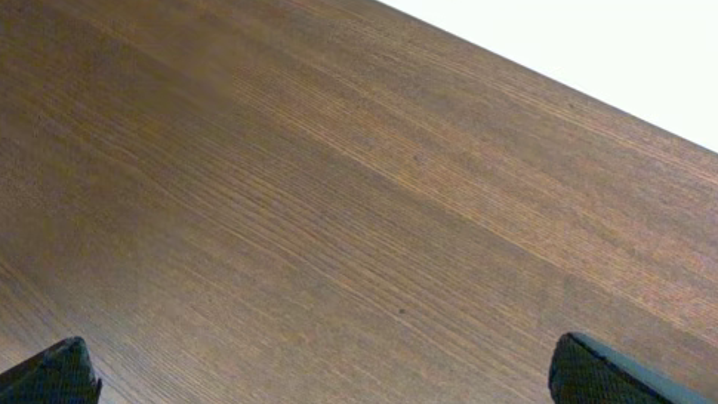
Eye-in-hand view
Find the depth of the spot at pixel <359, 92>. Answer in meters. 0.435
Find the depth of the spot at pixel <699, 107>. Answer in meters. 0.425
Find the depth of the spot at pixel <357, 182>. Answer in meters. 0.417
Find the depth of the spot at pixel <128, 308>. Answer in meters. 0.395
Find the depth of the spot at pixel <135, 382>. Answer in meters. 0.382
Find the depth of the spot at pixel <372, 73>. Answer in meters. 0.439
